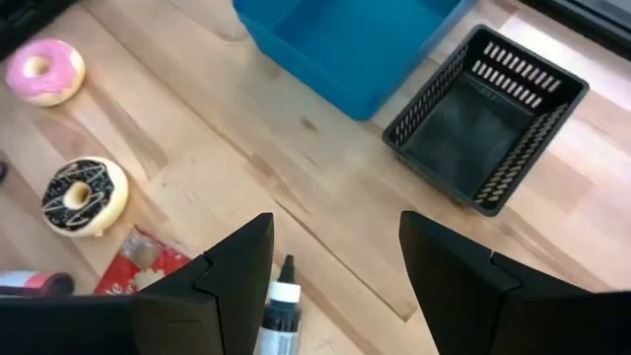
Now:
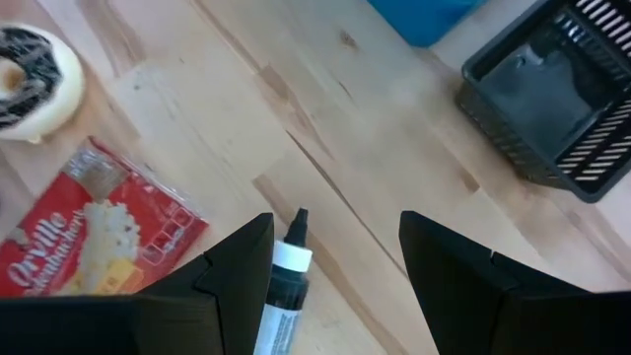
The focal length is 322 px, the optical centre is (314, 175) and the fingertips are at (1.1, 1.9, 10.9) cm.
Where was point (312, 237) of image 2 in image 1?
[300, 275]
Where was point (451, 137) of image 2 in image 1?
[397, 183]
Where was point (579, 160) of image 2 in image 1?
[493, 185]
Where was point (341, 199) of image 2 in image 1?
[321, 245]
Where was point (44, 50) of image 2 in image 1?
[103, 171]
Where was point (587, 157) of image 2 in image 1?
[497, 182]
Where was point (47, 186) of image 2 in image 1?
[108, 266]
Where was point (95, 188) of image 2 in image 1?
[141, 262]
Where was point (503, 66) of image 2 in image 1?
[426, 124]
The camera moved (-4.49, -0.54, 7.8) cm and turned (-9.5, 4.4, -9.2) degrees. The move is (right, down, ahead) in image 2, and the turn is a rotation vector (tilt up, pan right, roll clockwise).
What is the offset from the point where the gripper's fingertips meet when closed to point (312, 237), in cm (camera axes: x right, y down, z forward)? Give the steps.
Match in image 1: (300, 275)
Lens distortion: small
With the camera's turn undone = (300, 275) rotated by (9.5, -4.4, 9.2) degrees = (265, 214)
Shift in x = 265 − 312 = -47 px
Pixels from centre = 265 − 314 = -49 px
Depth = (focal length × move right − pixels from centre × move ahead) ÷ shift = (322 × (-4.49) − (-49) × 7.8) ÷ (-47) = (-1445.78 − (-382.2)) ÷ (-47) = -1063.58 ÷ (-47) = 22.6 cm
Right of the camera = (x − centre x) × depth ÷ focal length = (312 − 314) × 22.6 ÷ 322 = -0.1 cm
Down from the camera = (y − centre y) × depth ÷ focal length = (237 − 175) × 22.6 ÷ 322 = 4.4 cm
Offset = (right, down, depth) − fingertips = (-0.1, 4.4, 22.6) − (1.1, 1.9, 10.9) = (-1.2, 2.5, 11.7) cm
Between the fingers? no
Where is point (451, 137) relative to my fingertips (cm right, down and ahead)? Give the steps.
Match in image 1: (397, 183)
Lens distortion: small
With the camera's turn undone = (397, 183) rotated by (9.5, -4.4, 9.2) degrees = (374, 141)
Shift in x = 374 − 451 = -77 px
Pixels from centre = 374 − 314 = 60 px
Depth = (focal length × move right − pixels from centre × move ahead) ÷ shift = (322 × (-4.49) − 60 × 7.8) ÷ (-77) = (-1445.78 − 468) ÷ (-77) = -1913.78 ÷ (-77) = 24.9 cm
Right of the camera = (x − centre x) × depth ÷ focal length = (451 − 314) × 24.9 ÷ 322 = 10.6 cm
Down from the camera = (y − centre y) × depth ÷ focal length = (137 − 175) × 24.9 ÷ 322 = -2.9 cm
Offset = (right, down, depth) − fingertips = (10.6, -2.9, 24.9) − (1.1, 1.9, 10.9) = (9.5, -4.8, 14.0) cm
Between the fingers? no
